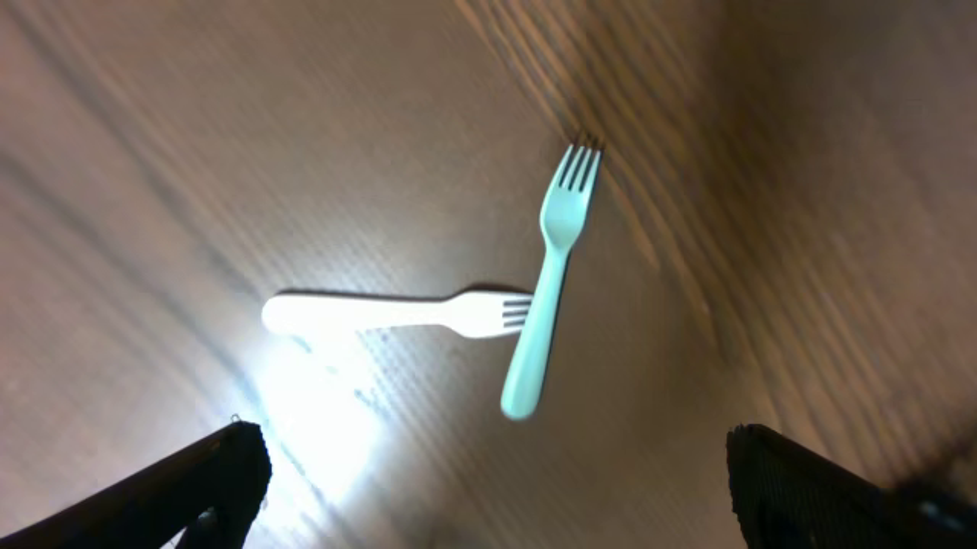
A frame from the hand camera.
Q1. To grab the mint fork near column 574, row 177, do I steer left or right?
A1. right

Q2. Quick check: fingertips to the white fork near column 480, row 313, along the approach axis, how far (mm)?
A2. 179

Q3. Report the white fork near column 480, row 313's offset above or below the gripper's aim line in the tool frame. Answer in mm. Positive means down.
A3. 75

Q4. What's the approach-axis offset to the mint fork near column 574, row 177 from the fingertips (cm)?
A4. 20

